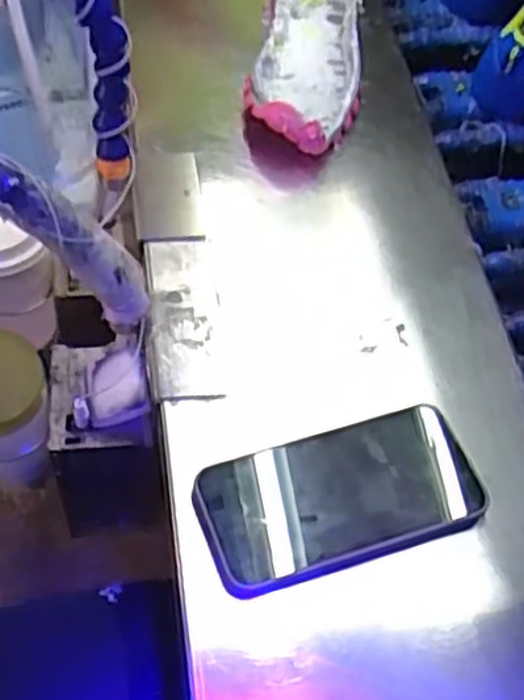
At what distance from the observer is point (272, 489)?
0.46 meters

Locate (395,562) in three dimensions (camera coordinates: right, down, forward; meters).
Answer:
(0.079, 0.127, 0.475)

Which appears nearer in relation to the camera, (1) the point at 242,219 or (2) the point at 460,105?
(1) the point at 242,219

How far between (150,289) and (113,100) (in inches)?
5.54

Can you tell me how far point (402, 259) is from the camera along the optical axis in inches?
23.43

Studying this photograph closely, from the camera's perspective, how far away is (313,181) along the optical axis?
651 millimetres

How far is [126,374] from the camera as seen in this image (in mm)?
537

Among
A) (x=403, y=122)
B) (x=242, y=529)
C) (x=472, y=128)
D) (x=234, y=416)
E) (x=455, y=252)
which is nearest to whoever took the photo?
(x=242, y=529)

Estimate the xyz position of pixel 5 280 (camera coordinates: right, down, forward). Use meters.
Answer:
(-0.196, -0.052, 0.604)

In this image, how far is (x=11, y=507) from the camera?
1202mm

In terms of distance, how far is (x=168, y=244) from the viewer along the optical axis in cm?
58.5

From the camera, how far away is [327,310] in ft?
1.84

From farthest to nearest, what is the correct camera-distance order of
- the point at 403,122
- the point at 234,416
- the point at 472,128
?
the point at 472,128
the point at 403,122
the point at 234,416

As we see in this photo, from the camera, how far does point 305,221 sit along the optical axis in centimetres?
61.9

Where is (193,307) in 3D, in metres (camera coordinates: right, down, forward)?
(-0.048, -0.028, 0.548)

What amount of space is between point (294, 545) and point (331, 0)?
531 mm

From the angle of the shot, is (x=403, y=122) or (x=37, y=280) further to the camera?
(x=403, y=122)

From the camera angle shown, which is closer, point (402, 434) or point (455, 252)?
point (402, 434)

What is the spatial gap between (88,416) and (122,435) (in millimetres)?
27

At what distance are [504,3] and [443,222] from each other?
370 millimetres

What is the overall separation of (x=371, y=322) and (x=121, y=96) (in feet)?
0.78

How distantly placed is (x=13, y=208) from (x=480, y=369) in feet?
1.02

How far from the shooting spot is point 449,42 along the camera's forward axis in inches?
33.55
